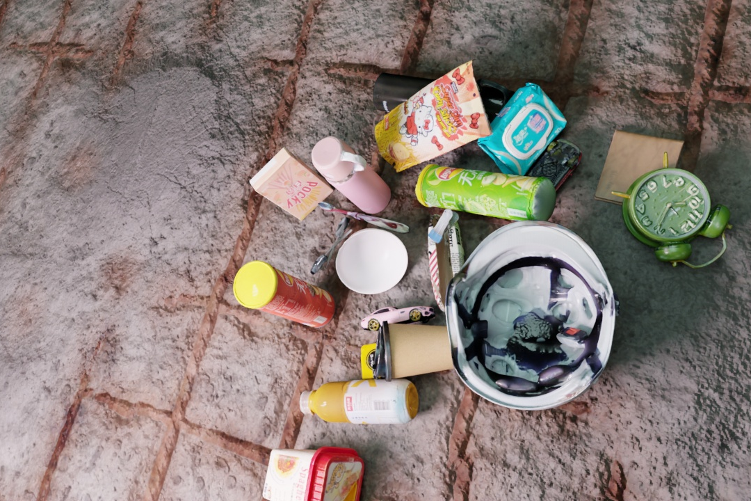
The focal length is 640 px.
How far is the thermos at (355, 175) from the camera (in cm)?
104.7
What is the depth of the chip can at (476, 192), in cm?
99.5
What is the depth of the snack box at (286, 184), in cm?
111.7
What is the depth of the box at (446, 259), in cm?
101.4
